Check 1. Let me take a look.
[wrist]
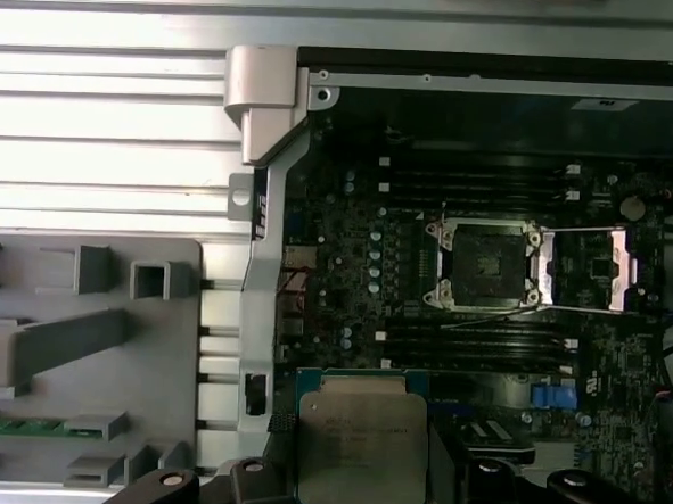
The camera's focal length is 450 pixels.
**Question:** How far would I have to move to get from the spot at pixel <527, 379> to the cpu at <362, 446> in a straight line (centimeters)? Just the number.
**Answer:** 25.9

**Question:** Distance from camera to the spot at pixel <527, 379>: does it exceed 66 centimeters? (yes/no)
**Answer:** No.

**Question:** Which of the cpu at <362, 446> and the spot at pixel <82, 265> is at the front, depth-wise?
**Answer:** cpu at <362, 446>

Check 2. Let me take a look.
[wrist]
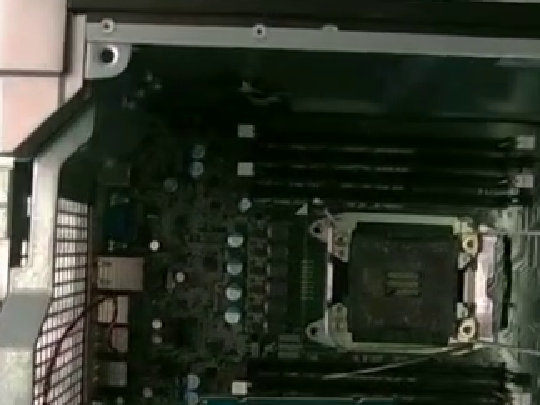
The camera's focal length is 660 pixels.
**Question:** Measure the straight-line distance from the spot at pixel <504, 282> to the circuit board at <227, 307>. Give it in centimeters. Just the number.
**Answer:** 15.1

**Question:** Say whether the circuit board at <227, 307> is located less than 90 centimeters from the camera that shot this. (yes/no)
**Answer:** Yes.

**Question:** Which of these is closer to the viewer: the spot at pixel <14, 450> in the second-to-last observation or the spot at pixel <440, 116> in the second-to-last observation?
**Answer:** spot at pixel <440, 116> in the second-to-last observation

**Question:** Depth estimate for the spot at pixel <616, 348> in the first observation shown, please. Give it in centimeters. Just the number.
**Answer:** 36.1

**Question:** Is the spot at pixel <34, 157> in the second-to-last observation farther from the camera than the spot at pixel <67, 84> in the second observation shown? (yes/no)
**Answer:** Yes.

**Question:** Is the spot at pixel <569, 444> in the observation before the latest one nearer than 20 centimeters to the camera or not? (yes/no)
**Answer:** No.

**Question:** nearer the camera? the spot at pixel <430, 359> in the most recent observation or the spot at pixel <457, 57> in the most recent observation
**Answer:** spot at pixel <457, 57> in the most recent observation

